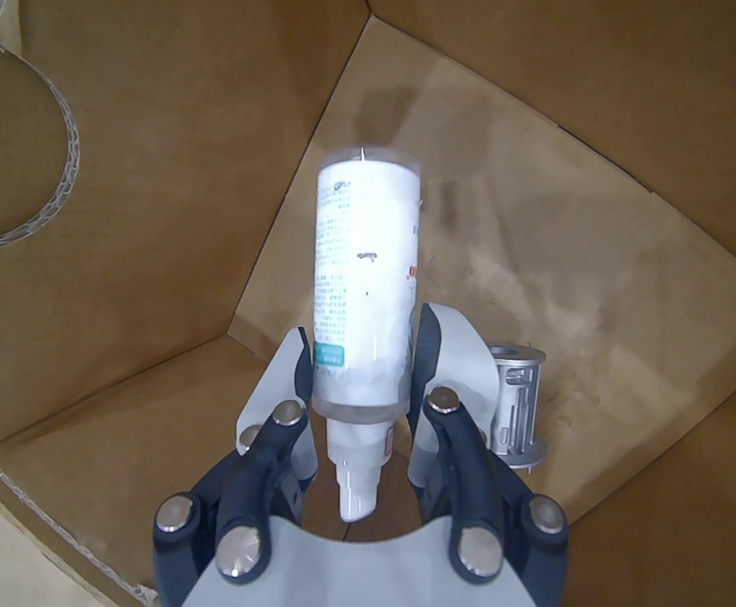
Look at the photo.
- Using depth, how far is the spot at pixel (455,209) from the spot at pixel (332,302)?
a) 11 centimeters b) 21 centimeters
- a) 11 centimeters
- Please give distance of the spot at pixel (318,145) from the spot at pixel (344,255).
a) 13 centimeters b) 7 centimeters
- a) 13 centimeters
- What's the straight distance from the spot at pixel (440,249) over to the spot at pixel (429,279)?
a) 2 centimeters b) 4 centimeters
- a) 2 centimeters
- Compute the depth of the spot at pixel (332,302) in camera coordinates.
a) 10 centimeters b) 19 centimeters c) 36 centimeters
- a) 10 centimeters
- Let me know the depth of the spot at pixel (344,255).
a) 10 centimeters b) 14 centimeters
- a) 10 centimeters
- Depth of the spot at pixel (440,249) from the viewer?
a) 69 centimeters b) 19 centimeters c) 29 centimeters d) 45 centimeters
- b) 19 centimeters
